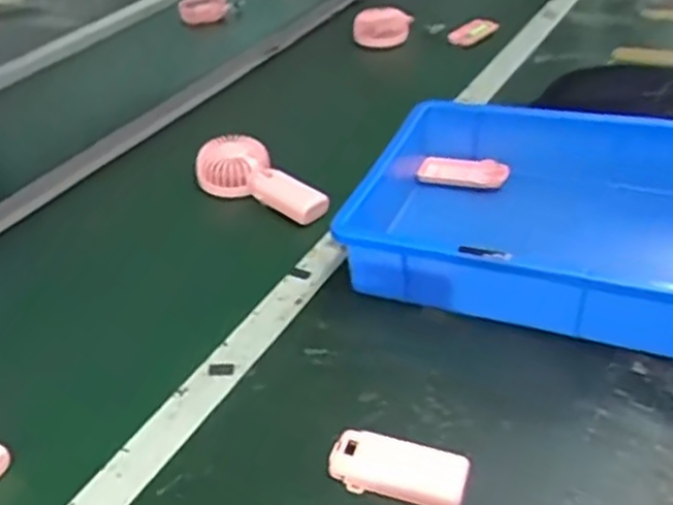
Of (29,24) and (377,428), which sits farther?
(29,24)

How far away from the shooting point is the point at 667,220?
32.61 inches

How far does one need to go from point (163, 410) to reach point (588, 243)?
1.629ft

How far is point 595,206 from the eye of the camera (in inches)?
32.89

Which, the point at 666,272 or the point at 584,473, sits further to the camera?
the point at 666,272

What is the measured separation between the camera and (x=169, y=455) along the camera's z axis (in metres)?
0.554

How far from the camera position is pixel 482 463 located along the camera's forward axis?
54.0 cm

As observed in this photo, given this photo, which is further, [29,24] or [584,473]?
[29,24]

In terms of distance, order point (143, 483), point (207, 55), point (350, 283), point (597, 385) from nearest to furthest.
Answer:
point (143, 483) < point (597, 385) < point (350, 283) < point (207, 55)

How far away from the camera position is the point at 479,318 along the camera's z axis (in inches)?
26.60

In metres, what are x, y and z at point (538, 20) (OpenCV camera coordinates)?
(0.342, -0.396, 1.300)

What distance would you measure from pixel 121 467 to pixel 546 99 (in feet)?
2.252

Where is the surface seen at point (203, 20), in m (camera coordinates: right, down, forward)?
(-0.263, -0.461, 1.464)

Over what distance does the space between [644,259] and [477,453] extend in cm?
39.1

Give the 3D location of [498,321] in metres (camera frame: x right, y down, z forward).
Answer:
(0.141, 0.060, 0.669)

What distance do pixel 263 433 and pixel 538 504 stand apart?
203 mm

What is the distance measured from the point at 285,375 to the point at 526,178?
1.246ft

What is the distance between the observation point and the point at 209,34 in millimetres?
1490

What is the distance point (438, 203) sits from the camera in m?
0.863

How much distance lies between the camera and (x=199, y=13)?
55.94 inches

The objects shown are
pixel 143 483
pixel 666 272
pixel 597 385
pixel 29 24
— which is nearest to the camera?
pixel 143 483

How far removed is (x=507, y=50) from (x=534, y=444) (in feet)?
3.032

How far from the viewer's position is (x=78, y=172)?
109.0 centimetres
